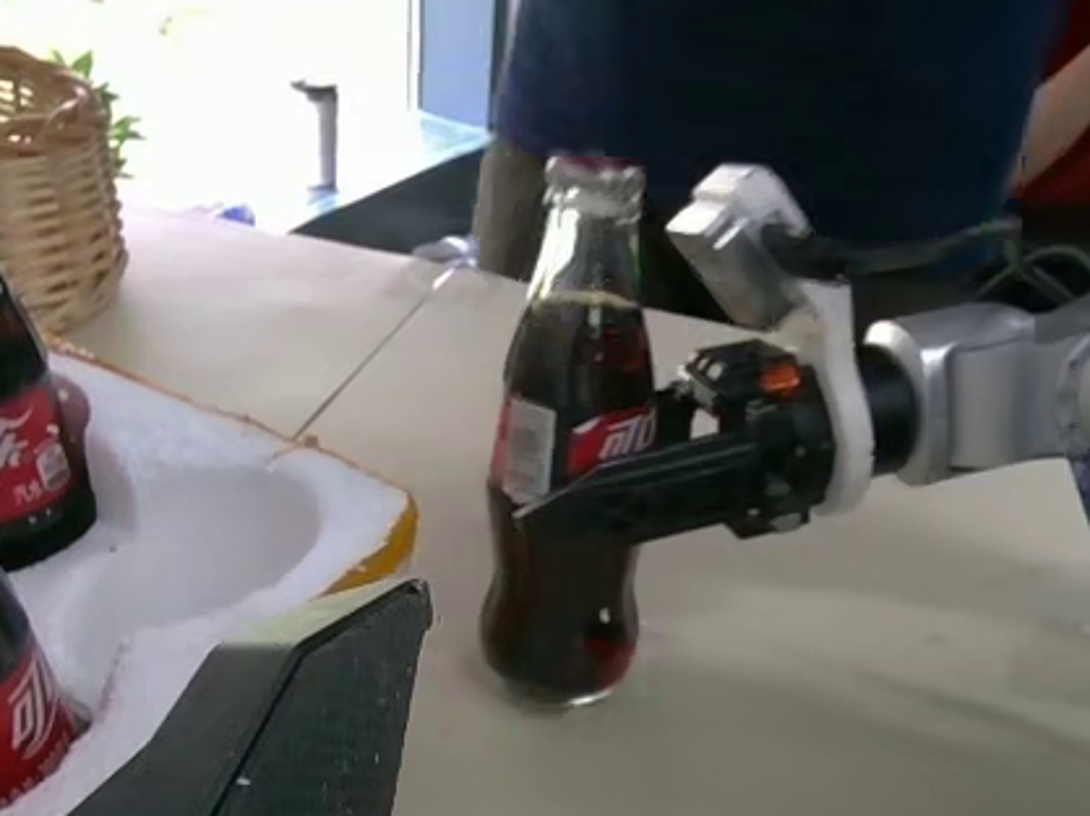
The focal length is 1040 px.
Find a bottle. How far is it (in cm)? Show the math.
Location: (559, 629)
Edges: (550, 705), (597, 162)
Apparent size = sqrt((597 - 550)^2 + (705 - 162)^2) = 545 px
Actual size: about 18.5 cm
Distance = focal length * actual size / apparent size = 1040 * 18.5 / 545 = 35.3 cm
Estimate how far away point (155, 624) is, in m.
0.259
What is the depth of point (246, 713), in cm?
6.9
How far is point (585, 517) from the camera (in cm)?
32.1
